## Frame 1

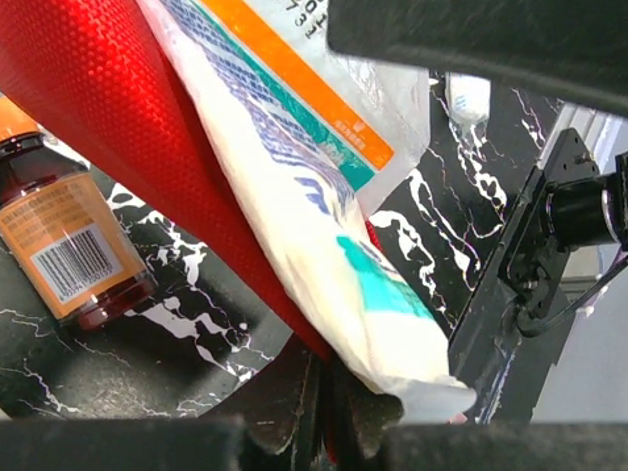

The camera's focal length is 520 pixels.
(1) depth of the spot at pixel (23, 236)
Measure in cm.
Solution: 20.7 cm
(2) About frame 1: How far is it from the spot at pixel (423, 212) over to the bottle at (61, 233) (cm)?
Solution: 25.6 cm
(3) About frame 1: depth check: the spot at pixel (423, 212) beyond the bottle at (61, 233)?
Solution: yes
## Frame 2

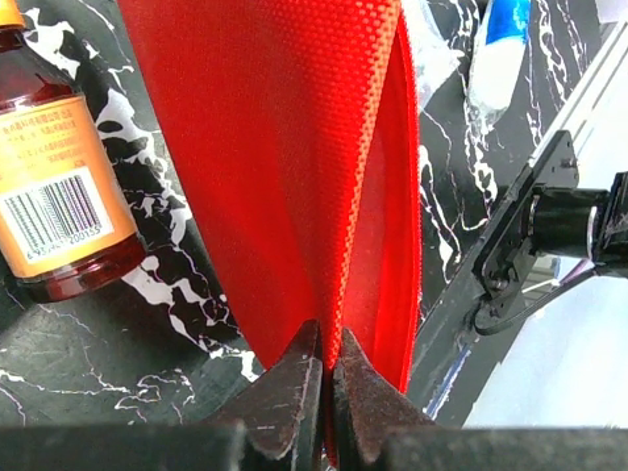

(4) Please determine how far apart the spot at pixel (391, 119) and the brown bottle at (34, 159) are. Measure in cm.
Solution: 10.7 cm
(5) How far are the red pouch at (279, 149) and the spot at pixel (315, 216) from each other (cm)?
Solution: 1.7 cm
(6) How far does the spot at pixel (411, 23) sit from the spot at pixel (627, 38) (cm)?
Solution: 41.8 cm
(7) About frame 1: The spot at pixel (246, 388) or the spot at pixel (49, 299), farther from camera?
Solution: the spot at pixel (49, 299)
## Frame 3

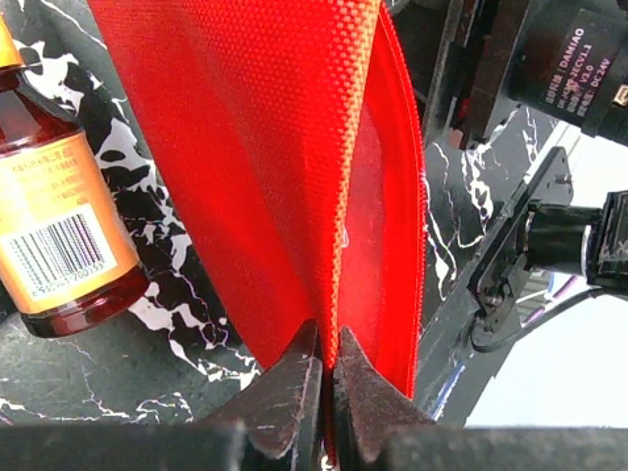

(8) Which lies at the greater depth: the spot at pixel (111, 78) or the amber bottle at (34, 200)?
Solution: the spot at pixel (111, 78)
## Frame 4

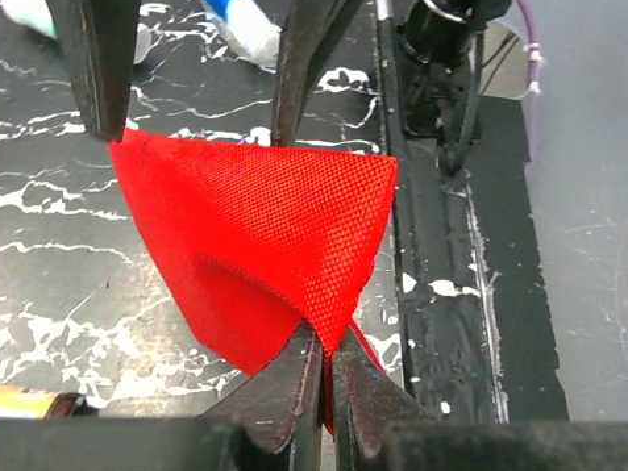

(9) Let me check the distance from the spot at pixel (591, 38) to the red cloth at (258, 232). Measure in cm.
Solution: 52.3 cm
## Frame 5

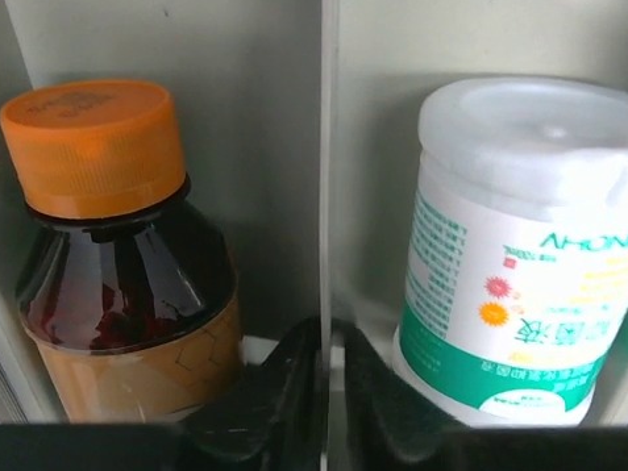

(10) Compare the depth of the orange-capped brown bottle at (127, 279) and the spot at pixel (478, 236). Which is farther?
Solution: the orange-capped brown bottle at (127, 279)
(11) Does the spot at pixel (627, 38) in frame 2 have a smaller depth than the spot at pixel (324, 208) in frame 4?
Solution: no
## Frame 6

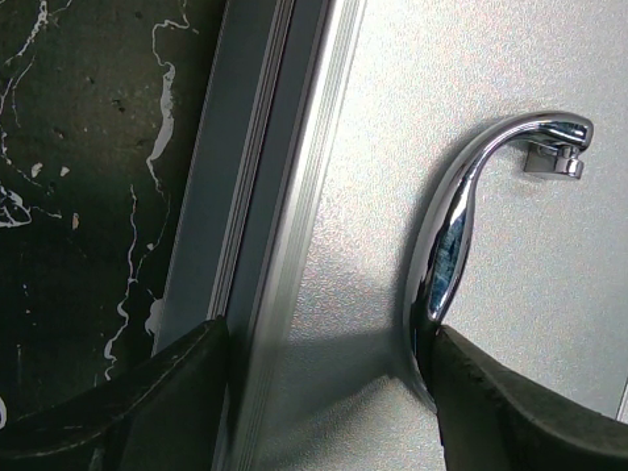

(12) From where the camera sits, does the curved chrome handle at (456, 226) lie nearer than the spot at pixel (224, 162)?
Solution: yes
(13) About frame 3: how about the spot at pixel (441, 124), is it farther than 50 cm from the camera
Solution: no
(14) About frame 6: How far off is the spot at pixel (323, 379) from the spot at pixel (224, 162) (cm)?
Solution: 7.5 cm
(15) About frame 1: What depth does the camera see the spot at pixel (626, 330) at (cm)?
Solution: 54.8 cm
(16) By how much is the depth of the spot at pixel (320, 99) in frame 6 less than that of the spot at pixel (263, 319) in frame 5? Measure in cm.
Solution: 6.9 cm
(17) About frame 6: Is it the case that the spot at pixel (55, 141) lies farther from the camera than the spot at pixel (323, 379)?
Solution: yes
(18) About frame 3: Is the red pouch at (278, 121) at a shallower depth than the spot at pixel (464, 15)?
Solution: yes
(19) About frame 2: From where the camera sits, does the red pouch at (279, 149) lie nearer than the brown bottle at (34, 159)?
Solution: yes
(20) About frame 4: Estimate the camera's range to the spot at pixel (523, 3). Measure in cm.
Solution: 50.4 cm
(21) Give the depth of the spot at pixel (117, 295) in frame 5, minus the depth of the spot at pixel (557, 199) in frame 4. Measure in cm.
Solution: -31.3 cm
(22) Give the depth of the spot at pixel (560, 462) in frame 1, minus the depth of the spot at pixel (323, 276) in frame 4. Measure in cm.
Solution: -8.4 cm
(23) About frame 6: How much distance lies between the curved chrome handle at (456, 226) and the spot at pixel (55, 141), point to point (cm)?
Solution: 19.9 cm
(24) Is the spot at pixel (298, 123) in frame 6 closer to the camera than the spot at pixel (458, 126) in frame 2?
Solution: yes
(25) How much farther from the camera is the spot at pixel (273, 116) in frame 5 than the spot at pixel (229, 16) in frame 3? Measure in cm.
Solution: 5.9 cm
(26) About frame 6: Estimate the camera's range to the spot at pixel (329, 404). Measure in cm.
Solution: 13.5 cm
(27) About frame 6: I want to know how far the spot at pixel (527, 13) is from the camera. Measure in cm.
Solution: 14.2 cm
